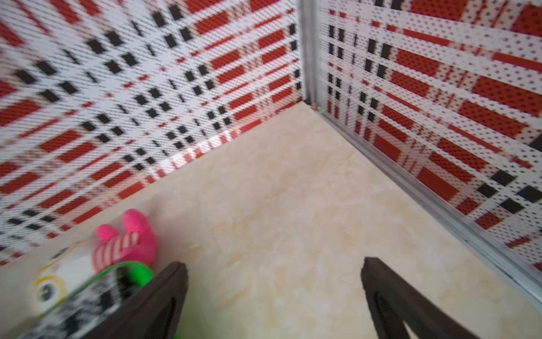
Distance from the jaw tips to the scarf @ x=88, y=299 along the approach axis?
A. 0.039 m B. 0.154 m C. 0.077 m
C.
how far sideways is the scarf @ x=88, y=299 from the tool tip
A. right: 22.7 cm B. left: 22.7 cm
B.
